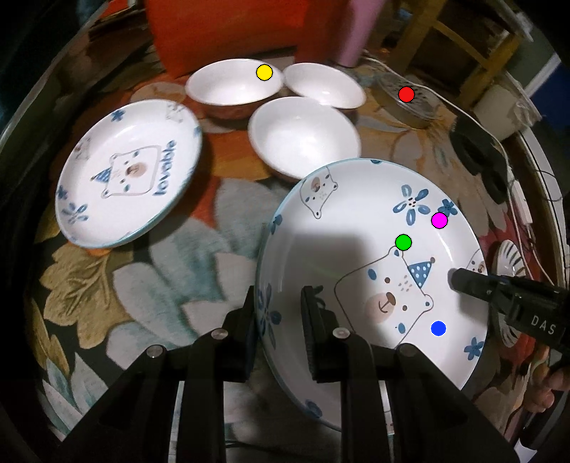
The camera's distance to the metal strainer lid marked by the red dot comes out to 29.1 centimeters.
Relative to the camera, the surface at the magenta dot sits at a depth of 15.2 centimeters.
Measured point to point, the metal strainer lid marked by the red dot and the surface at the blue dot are 38.2 centimeters apart.
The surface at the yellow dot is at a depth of 22.6 centimeters.
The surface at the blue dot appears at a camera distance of 13.0 centimeters.
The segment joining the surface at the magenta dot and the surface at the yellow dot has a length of 26.4 centimeters.
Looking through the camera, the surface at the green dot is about 15.4 centimeters away.
